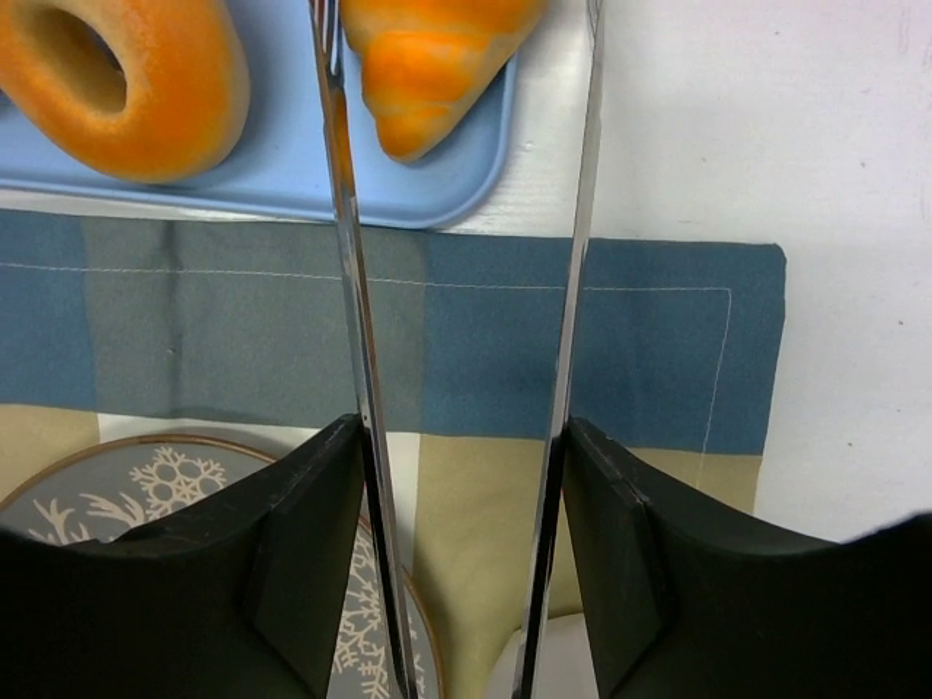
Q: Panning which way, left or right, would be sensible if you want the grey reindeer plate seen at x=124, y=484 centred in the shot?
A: left
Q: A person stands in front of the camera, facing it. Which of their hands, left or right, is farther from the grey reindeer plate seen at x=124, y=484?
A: left
